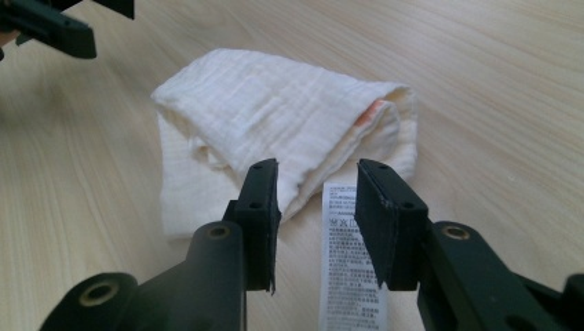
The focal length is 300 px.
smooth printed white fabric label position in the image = (353, 276)
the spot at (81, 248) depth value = 18.3 cm
